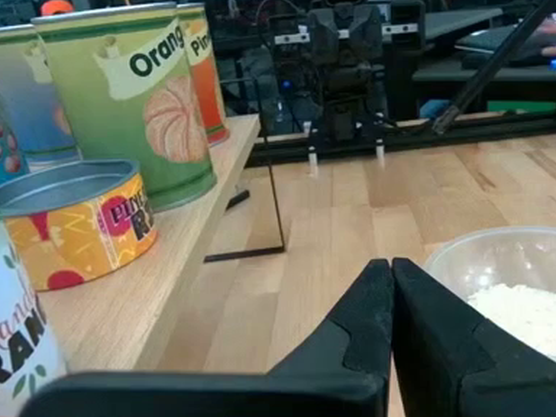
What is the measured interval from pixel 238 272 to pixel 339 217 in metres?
0.144

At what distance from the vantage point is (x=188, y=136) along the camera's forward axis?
25.4cm

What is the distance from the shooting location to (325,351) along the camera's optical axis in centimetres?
6.4

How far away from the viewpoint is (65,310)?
0.581 ft

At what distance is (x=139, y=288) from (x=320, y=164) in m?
0.571

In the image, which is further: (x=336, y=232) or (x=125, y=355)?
(x=336, y=232)

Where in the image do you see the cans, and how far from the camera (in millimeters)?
(144, 102), 233 millimeters

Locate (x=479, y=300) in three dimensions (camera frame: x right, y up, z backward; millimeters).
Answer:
(155, -71, -343)

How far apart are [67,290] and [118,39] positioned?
11.1 cm

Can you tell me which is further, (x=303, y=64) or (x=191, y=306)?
(x=303, y=64)

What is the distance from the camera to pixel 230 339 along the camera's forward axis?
378mm

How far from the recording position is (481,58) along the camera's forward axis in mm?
894

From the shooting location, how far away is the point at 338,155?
74.1 cm

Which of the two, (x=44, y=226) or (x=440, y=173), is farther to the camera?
(x=440, y=173)

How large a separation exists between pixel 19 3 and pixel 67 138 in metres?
3.937

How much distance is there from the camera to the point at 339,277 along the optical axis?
0.434 m

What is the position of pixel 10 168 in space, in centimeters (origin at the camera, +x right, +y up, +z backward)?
(-14.5, 2.2, -27.7)

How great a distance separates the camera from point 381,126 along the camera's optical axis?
74.0 cm
